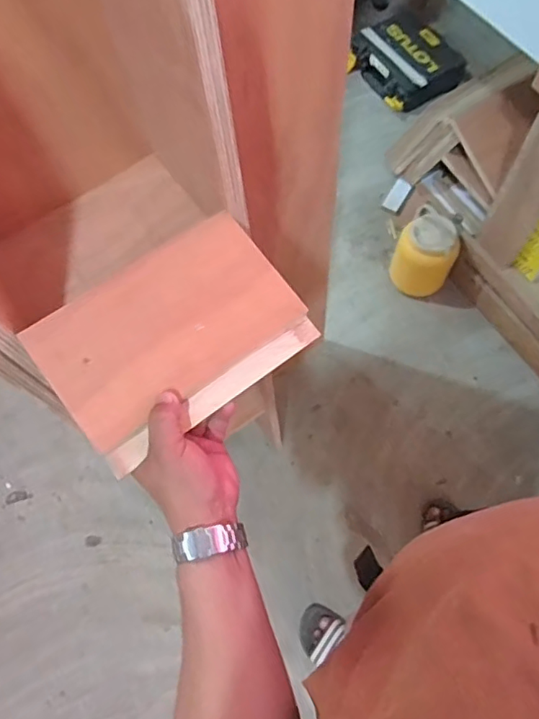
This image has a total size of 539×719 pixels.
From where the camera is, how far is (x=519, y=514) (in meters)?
0.371

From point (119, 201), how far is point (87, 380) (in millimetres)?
233

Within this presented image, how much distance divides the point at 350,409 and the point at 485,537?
42.61 inches

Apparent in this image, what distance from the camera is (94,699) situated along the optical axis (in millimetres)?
1245

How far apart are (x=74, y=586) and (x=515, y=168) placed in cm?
138.4

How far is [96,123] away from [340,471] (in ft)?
3.429

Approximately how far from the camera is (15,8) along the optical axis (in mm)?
426

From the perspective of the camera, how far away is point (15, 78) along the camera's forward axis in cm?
46.5

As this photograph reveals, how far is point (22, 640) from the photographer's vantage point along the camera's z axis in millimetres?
1295

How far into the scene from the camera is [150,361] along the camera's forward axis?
47.0 centimetres

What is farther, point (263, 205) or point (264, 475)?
point (264, 475)

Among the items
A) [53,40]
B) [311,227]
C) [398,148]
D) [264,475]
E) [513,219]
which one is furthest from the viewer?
[398,148]

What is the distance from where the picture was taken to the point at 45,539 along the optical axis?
53.38 inches

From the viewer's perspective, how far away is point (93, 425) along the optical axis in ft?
1.471

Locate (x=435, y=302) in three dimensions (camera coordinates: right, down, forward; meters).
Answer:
(0.463, -0.158, 1.533)

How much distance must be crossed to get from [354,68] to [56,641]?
1.847m

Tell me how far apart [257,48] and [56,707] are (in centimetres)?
137.7

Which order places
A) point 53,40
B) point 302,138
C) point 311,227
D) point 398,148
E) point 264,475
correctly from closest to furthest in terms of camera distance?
1. point 53,40
2. point 302,138
3. point 311,227
4. point 264,475
5. point 398,148

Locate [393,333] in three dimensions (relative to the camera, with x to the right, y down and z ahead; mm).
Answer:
(344, -71, 1523)

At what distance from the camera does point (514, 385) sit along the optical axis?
4.804 ft

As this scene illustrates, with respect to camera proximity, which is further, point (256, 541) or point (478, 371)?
point (478, 371)

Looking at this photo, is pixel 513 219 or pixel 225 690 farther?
pixel 513 219

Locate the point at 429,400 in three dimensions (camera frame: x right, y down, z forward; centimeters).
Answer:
(41.6, 10.7, 142.7)
